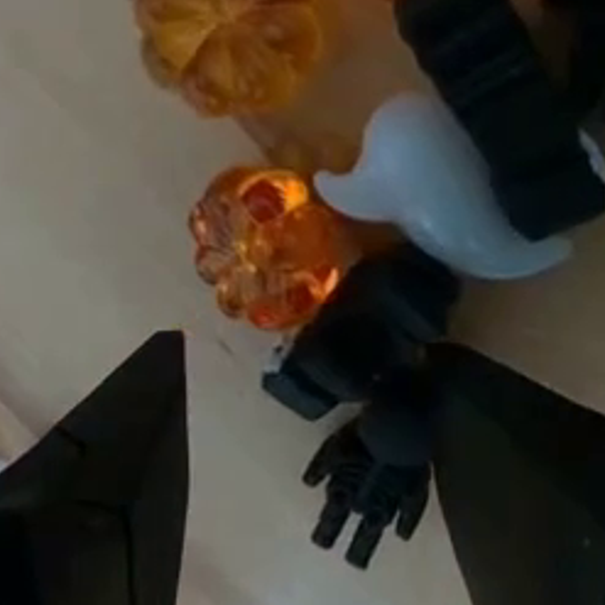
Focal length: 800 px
Find the true width of the Halloween decoration at (270, 243). (in millimeters) Answer: 22 millimetres
